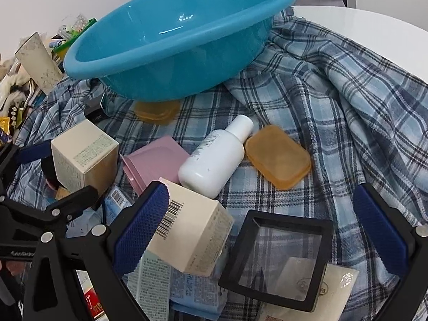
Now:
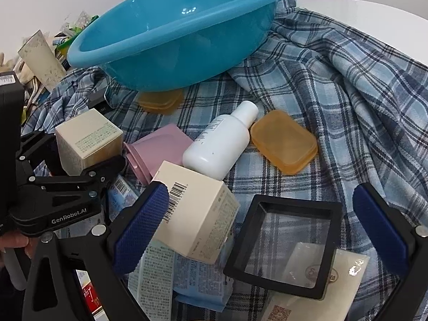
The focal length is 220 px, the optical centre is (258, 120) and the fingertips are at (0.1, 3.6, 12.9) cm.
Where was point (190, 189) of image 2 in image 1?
[186, 208]
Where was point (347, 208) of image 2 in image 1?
[338, 224]
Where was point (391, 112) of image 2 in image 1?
[384, 130]
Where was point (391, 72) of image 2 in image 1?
[386, 87]
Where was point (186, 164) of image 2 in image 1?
[182, 179]
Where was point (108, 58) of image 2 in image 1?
[105, 71]
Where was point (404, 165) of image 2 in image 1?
[396, 182]
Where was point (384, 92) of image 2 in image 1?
[379, 108]
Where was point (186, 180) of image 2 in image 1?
[182, 198]
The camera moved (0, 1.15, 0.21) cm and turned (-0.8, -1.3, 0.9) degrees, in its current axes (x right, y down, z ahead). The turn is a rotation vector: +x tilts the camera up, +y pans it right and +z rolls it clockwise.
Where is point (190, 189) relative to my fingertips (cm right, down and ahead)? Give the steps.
In image 1: (186, 208)
Lens distortion: too large to triangulate
Depth: about 12.3 cm
Right of the camera: about -4.1 cm
Down from the camera: about 4.2 cm
From the fingertips = (right, down, depth) - fingertips = (-4.1, 4.2, 12.3) - (0.1, 3.6, 12.9) = (-4.2, 0.6, -0.6) cm
Between the fingers? maybe
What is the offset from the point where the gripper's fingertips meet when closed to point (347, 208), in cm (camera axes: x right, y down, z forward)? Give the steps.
In image 1: (338, 224)
Lens distortion: too large to triangulate
Depth: about 15.1 cm
Right of the camera: about 6.9 cm
Down from the camera: about 6.9 cm
From the fingertips = (right, down, depth) - fingertips = (6.9, 6.9, 15.1) - (0.1, 3.6, 12.9) = (6.8, 3.3, 2.2) cm
Between the fingers? no
